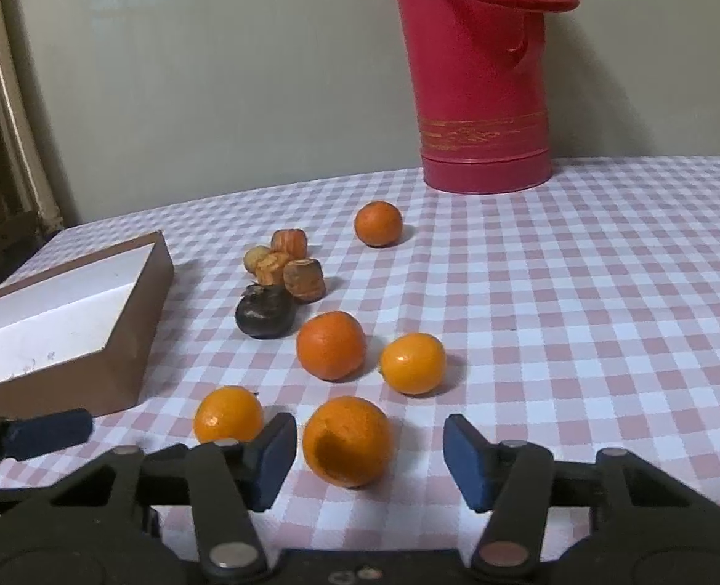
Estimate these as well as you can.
Input: Please determine whether the spot at (158,169) is closer to the camera than the spot at (717,186). Format: JSON
Output: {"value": false}
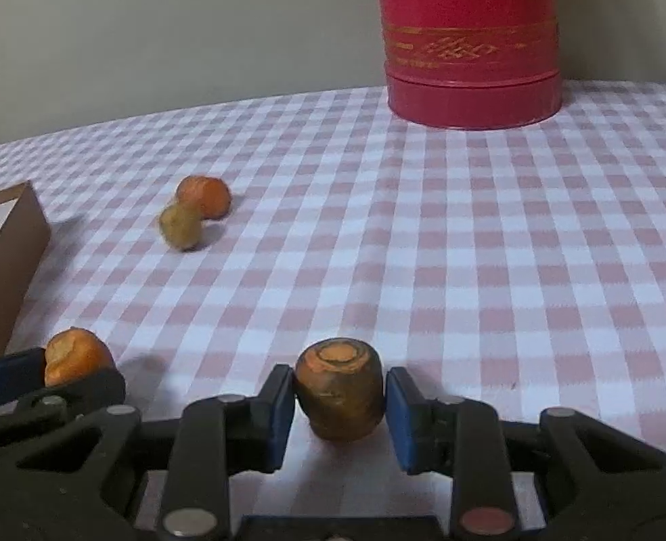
Input: Please determine whether the spot at (356,103) is closer to the camera than the spot at (628,294). Format: JSON
Output: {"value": false}
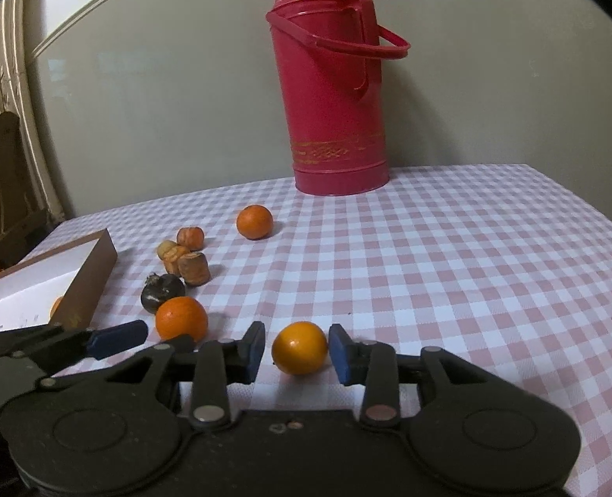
Input: Please determine whether the spot at (150,193) is closer to the camera than the spot at (334,13). Format: JSON
Output: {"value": false}
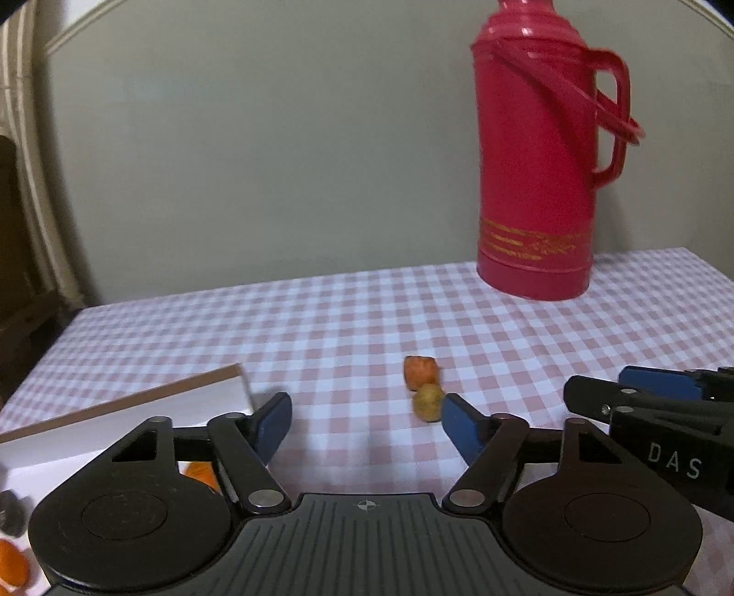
Input: Please determine whether the spot at (535,47) is closer to the camera than the spot at (249,306). Format: JSON
Output: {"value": true}
